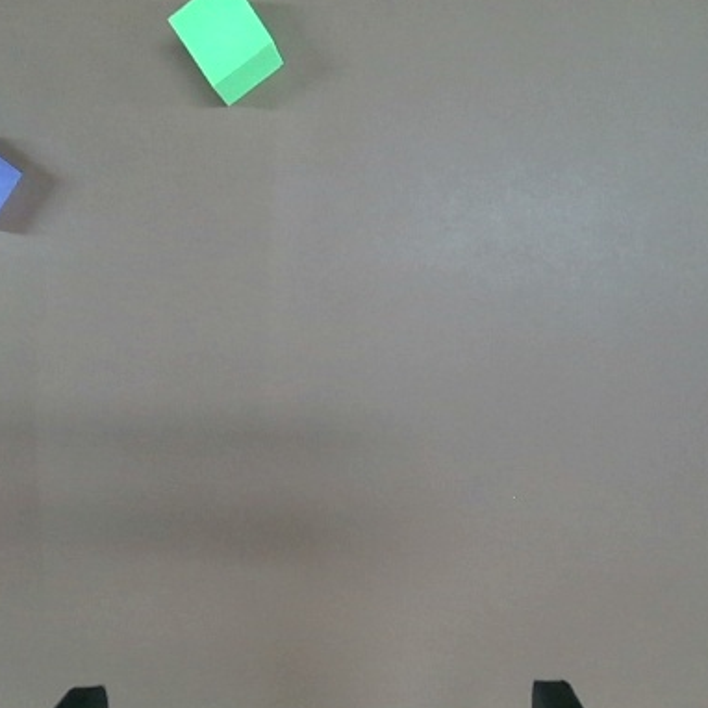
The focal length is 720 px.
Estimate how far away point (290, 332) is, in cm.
65.9
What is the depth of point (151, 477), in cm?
68.9
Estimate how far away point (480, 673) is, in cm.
71.5
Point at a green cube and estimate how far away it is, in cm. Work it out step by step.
Position in the image: (219, 25)
Opposite edges: (196, 60), (258, 19)
Span in the image = √((258 − 196)² + (60 − 19)²) = 74 px
Real span ≈ 5.8 cm
Distance = focal length × real span / span in the image = 720 × 5.8 / 74 = 56.4 cm
